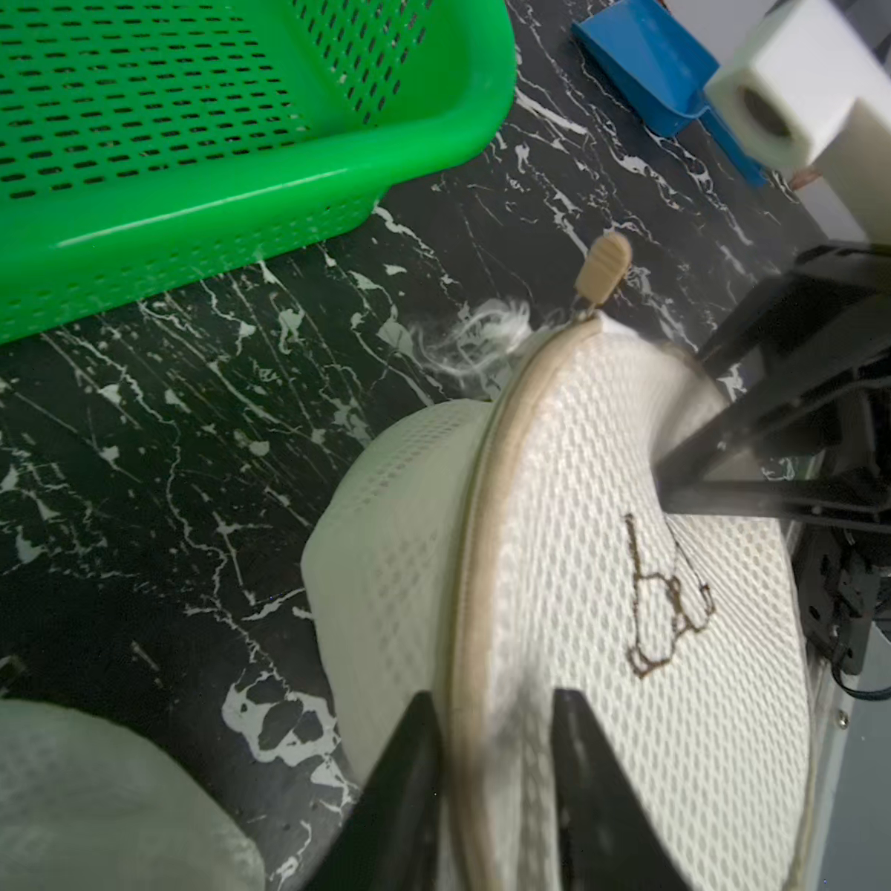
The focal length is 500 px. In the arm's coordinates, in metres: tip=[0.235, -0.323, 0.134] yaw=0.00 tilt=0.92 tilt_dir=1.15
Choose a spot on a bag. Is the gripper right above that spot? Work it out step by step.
Bag: pixel (618, 578)
Where the gripper would land: (504, 717)
Gap right in the image: about 0.034 m
Gap up in the image: about 0.026 m
Image right, in the arm's axes = (cos(yaw), sin(yaw)) = (cos(0.00), sin(0.00)) = (1.000, 0.000)
Image up, in the arm's axes = (-sin(yaw), cos(yaw)) = (0.000, 1.000)
Move = gap right * image right + gap up * image up = 0.034 * (1.000, 0.000) + 0.026 * (0.000, 1.000) = (0.034, 0.026) m
New position = tip + move = (0.235, -0.323) + (0.034, 0.026) = (0.269, -0.297) m
Distance to move = sqrt(0.034^2 + 0.026^2) = 0.043 m
Lined up (within 0.02 m)? 0.043 >= 0.02, so no
